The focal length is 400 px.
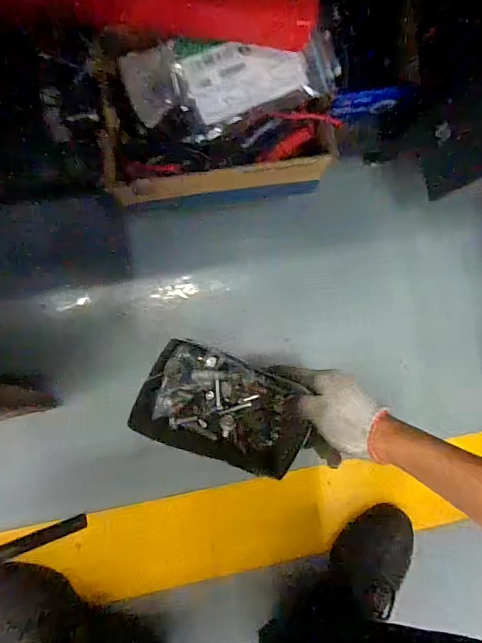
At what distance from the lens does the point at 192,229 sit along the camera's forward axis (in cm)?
64.4

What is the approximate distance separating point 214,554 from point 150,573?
98 mm

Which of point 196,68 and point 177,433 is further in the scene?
point 177,433

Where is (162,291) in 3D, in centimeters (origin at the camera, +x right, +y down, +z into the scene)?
(-11.7, -4.6, 60.5)

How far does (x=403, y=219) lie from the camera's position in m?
0.678

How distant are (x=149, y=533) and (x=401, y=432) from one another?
1.360 feet

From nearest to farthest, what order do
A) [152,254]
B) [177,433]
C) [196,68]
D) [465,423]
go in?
[196,68] < [177,433] < [152,254] < [465,423]

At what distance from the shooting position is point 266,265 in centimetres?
71.4

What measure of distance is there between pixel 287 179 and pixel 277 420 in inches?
14.66

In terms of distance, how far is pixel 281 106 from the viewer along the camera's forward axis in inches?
18.42

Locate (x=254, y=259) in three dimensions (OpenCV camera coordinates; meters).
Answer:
(0.023, -0.109, 0.707)

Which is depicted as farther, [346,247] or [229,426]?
[346,247]

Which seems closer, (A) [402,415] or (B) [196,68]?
(B) [196,68]

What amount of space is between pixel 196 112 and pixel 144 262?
0.251 meters

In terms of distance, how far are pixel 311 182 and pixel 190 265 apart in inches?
9.38

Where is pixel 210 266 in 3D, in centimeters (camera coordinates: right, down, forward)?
(-5.2, -9.5, 69.2)

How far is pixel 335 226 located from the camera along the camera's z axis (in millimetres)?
700

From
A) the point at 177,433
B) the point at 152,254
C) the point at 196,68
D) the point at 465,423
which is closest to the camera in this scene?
the point at 196,68

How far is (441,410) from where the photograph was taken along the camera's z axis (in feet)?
2.403

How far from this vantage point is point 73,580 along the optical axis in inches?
22.49

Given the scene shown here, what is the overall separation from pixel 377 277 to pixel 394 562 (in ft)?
1.511

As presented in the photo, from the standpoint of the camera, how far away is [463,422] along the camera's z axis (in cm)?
70.7

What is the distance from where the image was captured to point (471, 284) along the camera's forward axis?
0.666 m
